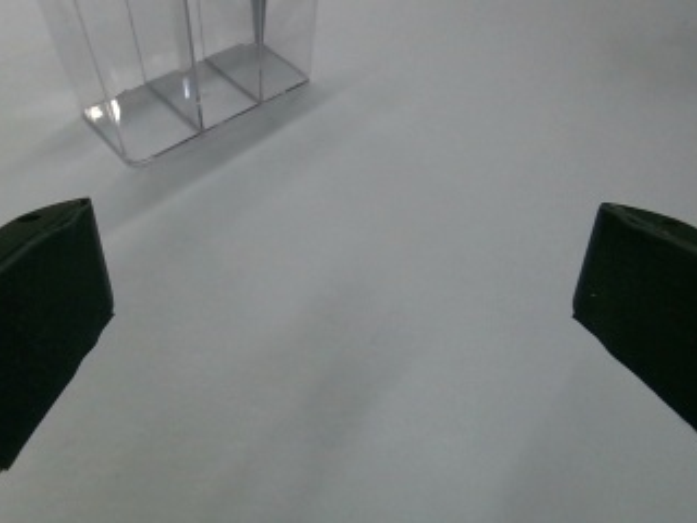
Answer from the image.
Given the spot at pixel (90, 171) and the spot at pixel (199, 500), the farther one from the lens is the spot at pixel (90, 171).
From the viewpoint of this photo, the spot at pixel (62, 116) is 0.251m away.
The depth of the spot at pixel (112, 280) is 0.197m.
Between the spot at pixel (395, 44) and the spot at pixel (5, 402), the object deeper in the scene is the spot at pixel (395, 44).
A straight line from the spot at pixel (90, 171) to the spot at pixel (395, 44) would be 0.221m long.
